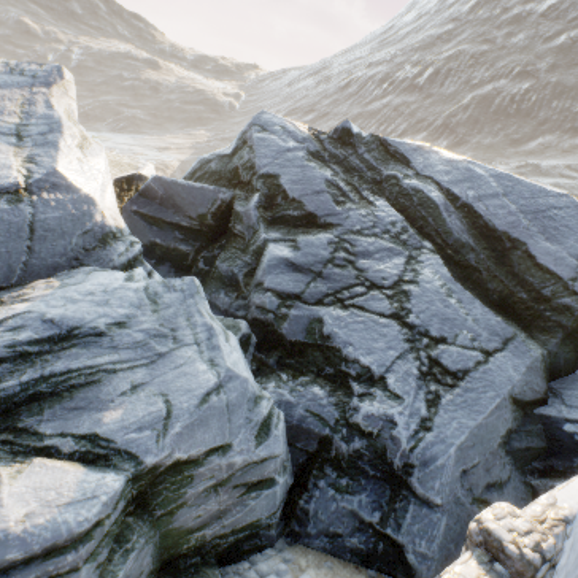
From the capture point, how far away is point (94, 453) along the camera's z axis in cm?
706

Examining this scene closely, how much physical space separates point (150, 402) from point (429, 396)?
476 cm

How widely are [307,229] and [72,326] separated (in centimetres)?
599

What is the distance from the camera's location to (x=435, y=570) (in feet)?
28.3

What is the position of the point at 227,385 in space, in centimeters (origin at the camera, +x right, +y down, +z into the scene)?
(-87, 138, 813)

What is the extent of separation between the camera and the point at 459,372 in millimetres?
9674

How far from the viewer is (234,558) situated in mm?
8829

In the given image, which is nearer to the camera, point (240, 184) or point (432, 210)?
point (432, 210)

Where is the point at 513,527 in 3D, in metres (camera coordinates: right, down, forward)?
(2.33, 2.40, 5.37)

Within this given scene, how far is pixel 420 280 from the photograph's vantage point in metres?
11.3

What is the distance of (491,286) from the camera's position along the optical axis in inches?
487

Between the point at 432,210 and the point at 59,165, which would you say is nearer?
the point at 59,165

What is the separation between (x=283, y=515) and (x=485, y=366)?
4.52 meters

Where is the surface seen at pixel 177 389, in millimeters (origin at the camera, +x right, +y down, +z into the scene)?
(-1564, 1389, 7900)

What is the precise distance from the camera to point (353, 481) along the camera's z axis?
927 cm

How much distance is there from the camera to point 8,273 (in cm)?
1002

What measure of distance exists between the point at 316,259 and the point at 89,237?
490 centimetres

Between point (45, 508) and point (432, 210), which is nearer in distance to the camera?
point (45, 508)

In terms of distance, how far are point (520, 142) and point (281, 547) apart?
7198 cm

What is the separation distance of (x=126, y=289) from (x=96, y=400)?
254cm

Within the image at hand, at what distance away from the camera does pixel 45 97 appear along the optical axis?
45.3 feet

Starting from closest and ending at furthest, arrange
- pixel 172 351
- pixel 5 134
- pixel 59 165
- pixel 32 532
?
pixel 32 532, pixel 172 351, pixel 59 165, pixel 5 134

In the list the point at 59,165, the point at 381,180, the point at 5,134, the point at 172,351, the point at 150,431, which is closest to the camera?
the point at 150,431
